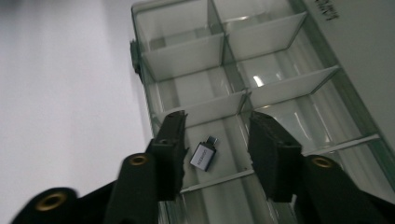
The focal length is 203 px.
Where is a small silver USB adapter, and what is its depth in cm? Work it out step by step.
Location: (203, 155)
Endpoints: (197, 167), (212, 137)
Size in the image = sqrt((212 - 197)**2 + (167 - 137)**2) = 34 px
Actual size ~ 2.6 cm
Depth = focal length * actual size / size in the image = 203 * 2.6 / 34 = 15.5 cm
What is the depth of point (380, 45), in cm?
18.0
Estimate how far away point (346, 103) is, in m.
0.137
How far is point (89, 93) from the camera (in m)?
0.186
